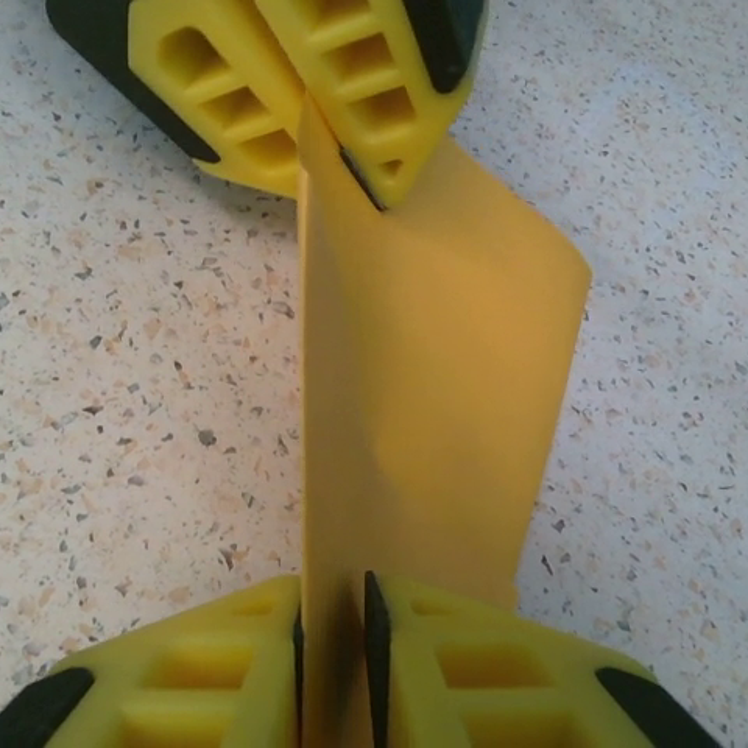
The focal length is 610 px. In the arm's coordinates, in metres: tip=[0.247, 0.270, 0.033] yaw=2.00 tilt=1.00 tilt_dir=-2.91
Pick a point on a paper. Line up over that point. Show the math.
Paper: at (440, 390)
Where the gripper would land: (338, 608)
Error right in the picture ≈ 0.030 m
Error up in the picture ≈ 0.051 m
Picture right, in the arm's axes = (cos(yaw), sin(yaw)) = (cos(2.00), sin(2.00)) = (-0.416, 0.909)
Picture up, in the arm's axes = (-sin(yaw), cos(yaw)) = (-0.909, -0.416)
Move = error right * picture right + error up * picture up = 0.030 * (-0.416, 0.909) + 0.051 * (-0.909, -0.416) = (-0.059, 0.006) m
Goal = tip + move = (0.247, 0.270) + (-0.059, 0.006) = (0.188, 0.276) m
Distance to move = sqrt((-0.059)^2 + 0.006^2) = 0.059 m
Lined up before the move (within 0.02 m)? 0.059 >= 0.02, so no
